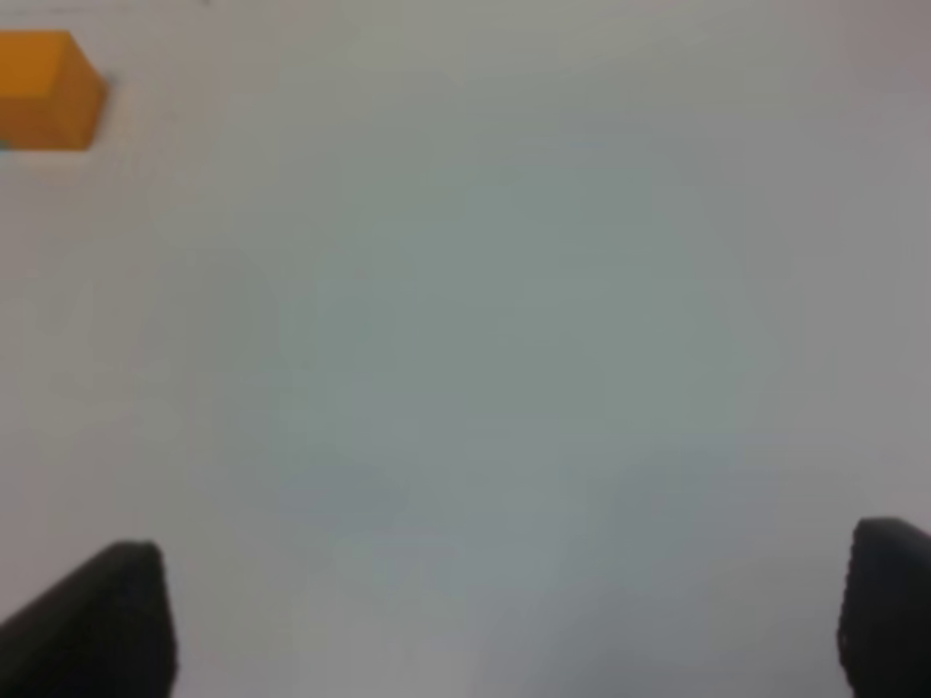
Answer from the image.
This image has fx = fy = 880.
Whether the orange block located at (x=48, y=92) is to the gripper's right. No
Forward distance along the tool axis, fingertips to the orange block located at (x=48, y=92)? That'd be 12.2 in.
